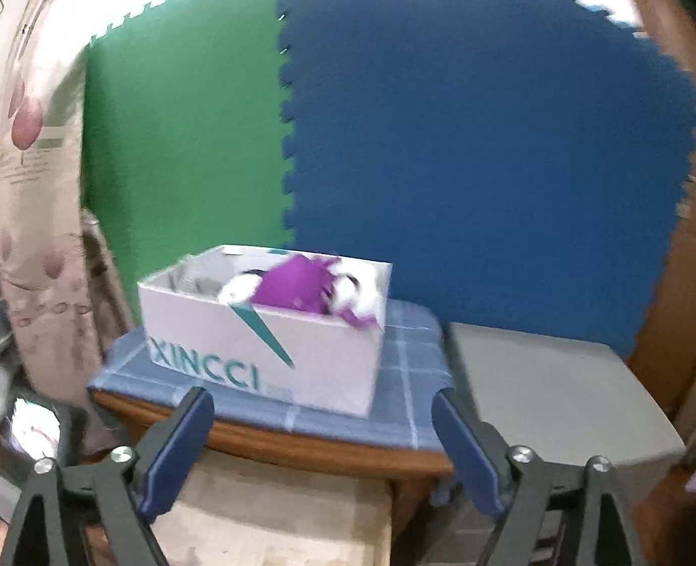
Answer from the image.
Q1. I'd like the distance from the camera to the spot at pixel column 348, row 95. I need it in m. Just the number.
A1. 0.553

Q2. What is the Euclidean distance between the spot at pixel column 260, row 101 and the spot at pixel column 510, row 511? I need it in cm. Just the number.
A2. 72.1

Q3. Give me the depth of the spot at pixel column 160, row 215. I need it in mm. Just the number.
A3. 682

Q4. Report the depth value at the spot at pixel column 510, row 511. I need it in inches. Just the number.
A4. 2.0

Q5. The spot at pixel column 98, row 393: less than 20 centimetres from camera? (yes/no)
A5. No

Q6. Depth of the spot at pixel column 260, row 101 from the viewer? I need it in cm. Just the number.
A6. 57.6

